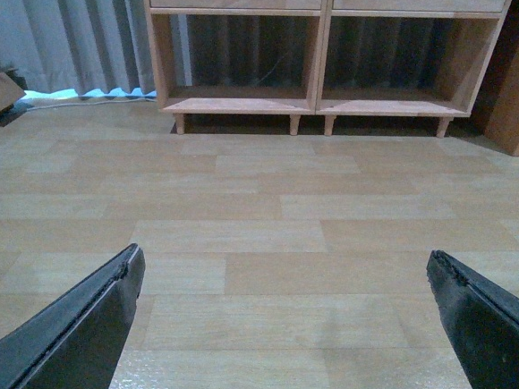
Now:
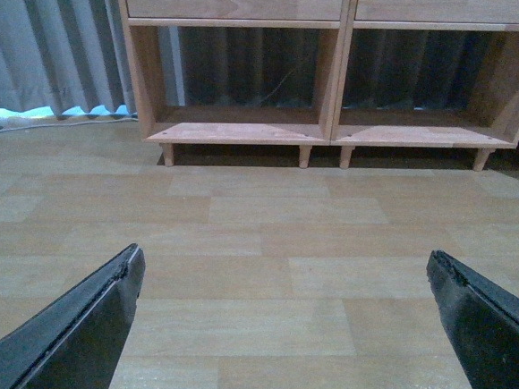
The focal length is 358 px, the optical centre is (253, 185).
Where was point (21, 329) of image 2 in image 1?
on the gripper
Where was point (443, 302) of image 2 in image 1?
on the gripper
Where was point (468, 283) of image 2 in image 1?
on the gripper
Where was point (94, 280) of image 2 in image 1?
on the gripper
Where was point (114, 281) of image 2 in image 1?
on the gripper
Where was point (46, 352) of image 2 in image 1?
on the gripper
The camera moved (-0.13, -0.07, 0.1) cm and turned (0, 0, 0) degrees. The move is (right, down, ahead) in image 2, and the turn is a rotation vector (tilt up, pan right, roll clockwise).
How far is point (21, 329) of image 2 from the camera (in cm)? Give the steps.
Same point in image 1: it moves with the camera, so can't triangulate
Depth by eye: about 6.6 cm
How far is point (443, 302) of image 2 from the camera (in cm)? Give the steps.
Same point in image 1: it moves with the camera, so can't triangulate
Depth by eye: about 9.4 cm
